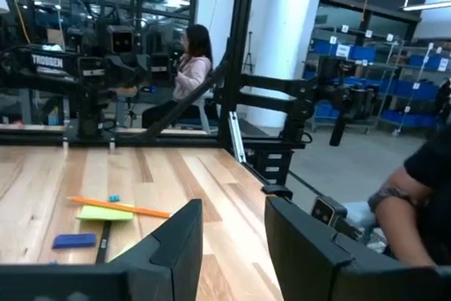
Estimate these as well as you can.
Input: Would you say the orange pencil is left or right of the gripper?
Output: Hmm, left.
